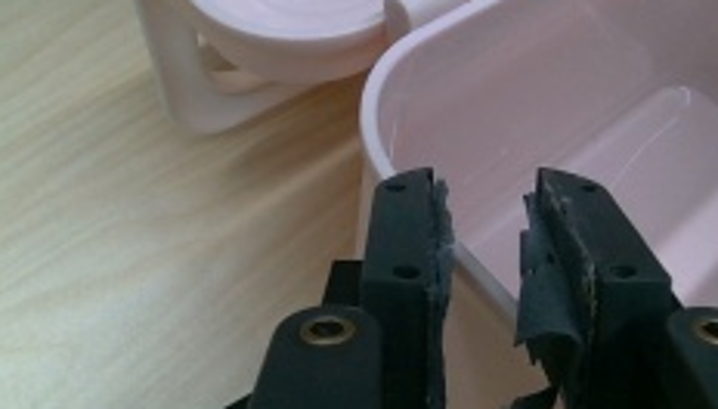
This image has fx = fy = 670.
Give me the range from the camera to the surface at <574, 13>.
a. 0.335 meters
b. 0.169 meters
b

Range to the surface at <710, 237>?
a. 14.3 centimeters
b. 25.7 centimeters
b

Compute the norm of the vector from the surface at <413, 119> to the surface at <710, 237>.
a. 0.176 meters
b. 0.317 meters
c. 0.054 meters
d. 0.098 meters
a

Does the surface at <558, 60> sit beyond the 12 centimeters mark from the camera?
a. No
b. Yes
b

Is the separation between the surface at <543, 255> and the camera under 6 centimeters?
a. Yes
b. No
b

